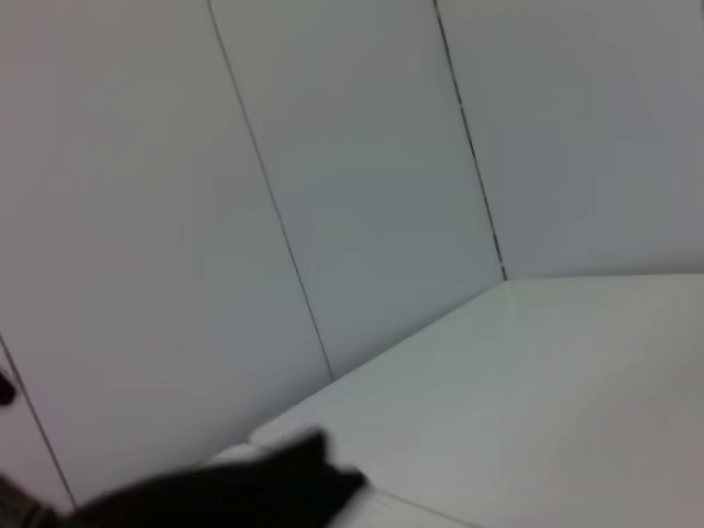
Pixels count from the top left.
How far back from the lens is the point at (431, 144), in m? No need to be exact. 1.10
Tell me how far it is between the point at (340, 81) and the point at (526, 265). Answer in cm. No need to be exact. 45
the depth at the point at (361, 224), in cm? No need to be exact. 105
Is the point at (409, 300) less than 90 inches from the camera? yes
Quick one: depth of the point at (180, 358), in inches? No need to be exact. 36
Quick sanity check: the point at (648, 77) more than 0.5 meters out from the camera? yes
